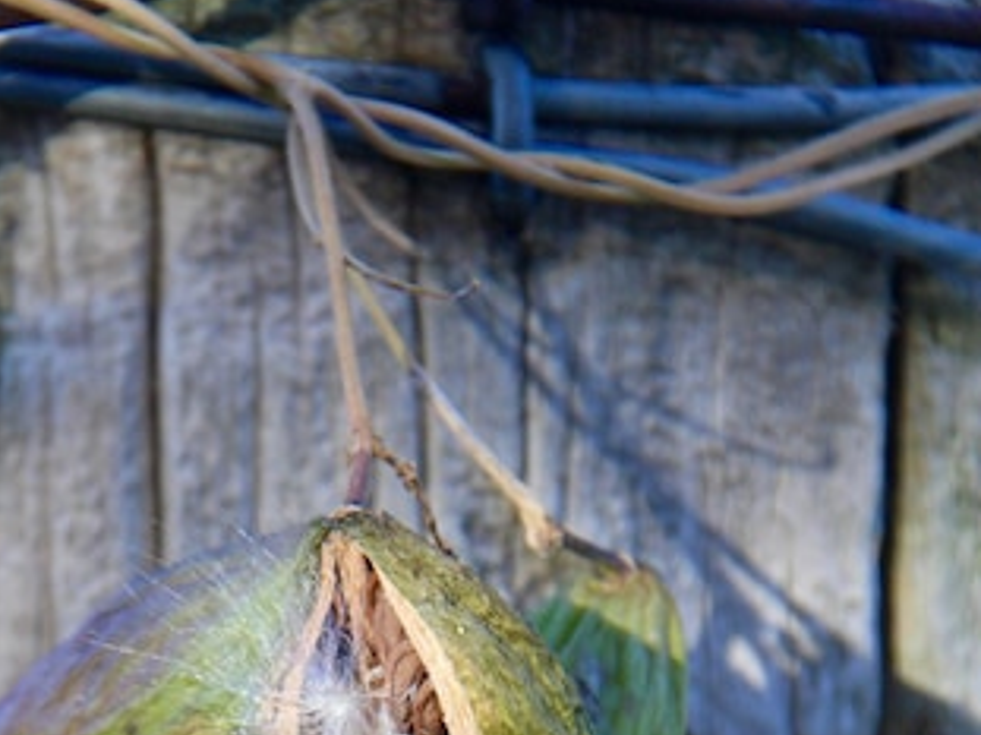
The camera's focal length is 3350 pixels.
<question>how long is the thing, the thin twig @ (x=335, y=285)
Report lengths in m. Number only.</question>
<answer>0.038</answer>
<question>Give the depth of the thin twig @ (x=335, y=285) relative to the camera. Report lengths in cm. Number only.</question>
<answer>28.6</answer>
